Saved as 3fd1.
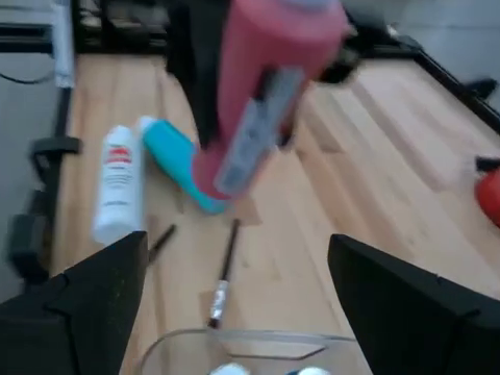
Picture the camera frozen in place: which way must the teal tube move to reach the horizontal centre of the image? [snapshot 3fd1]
right
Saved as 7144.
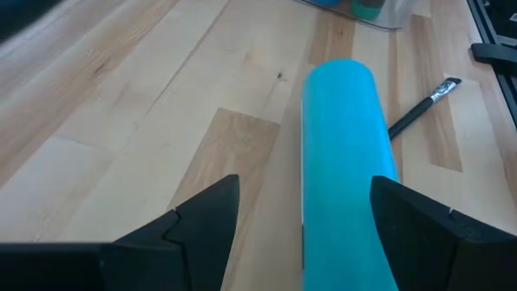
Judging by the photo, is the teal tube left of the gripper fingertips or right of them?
right
